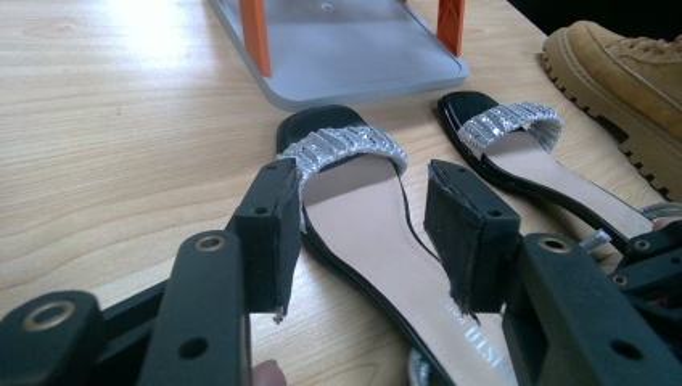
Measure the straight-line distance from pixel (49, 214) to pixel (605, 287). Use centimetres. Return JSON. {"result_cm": 22.8}
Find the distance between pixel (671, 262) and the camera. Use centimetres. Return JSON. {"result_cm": 15.8}
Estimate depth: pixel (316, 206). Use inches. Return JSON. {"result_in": 8.4}
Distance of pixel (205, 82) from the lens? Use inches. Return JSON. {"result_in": 10.4}
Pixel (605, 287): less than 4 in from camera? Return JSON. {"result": true}
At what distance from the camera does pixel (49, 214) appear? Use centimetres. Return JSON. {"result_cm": 17.7}
